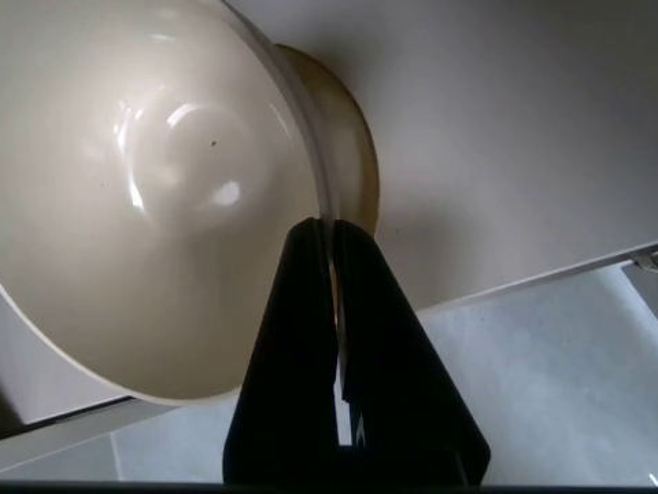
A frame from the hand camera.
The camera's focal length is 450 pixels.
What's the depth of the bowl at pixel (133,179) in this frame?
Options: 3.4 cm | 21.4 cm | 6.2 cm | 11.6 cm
21.4 cm
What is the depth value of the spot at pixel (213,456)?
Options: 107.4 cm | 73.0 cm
73.0 cm
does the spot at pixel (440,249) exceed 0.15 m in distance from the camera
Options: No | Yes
Yes
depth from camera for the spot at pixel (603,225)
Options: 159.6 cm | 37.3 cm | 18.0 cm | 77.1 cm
18.0 cm
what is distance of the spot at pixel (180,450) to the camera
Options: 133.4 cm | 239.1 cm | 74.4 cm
74.4 cm
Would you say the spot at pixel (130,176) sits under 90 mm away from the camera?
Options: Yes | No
No
